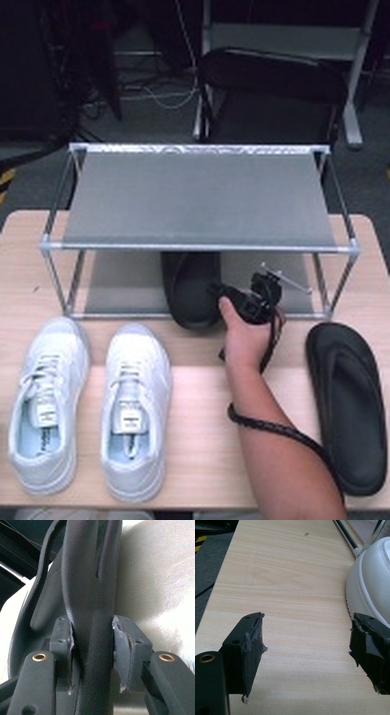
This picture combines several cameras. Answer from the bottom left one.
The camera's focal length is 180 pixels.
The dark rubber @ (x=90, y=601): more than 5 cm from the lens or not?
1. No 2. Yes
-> 2
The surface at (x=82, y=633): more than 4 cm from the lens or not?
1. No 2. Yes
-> 2
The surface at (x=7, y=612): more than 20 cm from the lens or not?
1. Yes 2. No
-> 1
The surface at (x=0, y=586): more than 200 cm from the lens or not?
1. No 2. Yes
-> 1
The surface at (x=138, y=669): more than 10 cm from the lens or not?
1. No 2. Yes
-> 1
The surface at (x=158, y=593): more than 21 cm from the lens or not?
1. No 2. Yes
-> 1
